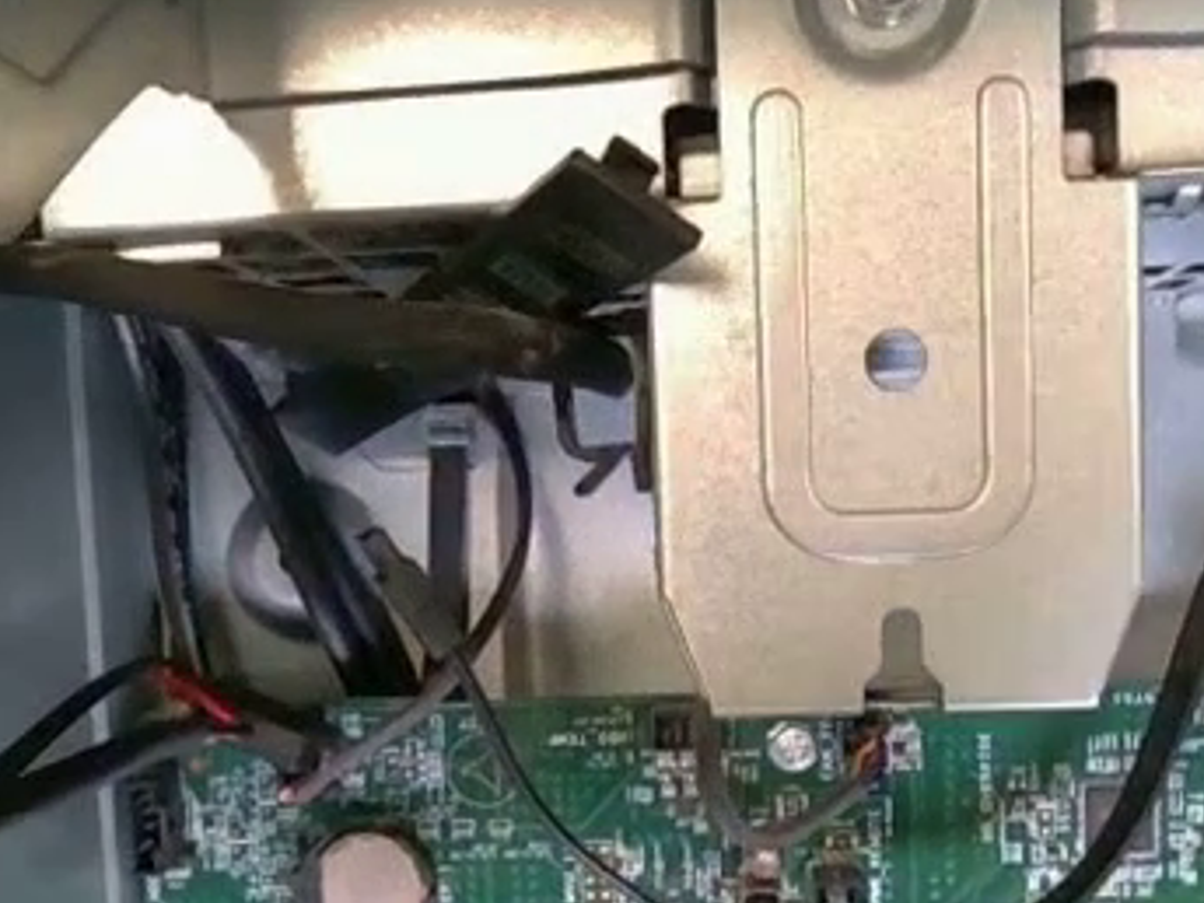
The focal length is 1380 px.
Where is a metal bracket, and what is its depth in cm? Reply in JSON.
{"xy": [883, 309], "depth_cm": 13.6}
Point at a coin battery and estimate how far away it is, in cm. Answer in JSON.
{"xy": [369, 890], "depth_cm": 22.6}
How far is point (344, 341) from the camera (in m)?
0.13
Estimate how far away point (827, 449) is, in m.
0.14
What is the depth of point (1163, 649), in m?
0.23
